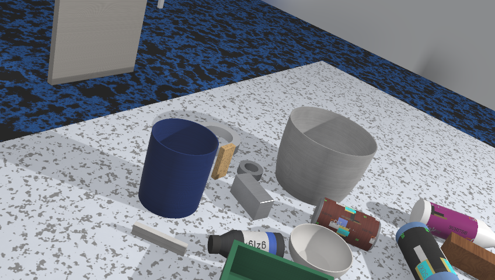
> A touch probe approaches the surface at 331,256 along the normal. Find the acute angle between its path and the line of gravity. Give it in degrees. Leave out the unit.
40
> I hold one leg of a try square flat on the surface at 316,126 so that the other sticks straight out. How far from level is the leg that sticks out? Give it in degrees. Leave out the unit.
3
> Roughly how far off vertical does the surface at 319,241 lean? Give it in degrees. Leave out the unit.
39
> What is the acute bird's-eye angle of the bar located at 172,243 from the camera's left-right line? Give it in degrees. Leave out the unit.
15
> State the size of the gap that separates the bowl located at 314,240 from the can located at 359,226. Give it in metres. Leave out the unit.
0.022
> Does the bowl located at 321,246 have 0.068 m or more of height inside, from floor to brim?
No
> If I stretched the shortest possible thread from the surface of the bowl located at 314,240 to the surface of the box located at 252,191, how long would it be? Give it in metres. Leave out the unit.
0.071
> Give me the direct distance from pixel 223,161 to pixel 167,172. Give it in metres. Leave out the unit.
0.192
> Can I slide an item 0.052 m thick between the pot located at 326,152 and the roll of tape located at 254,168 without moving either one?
No
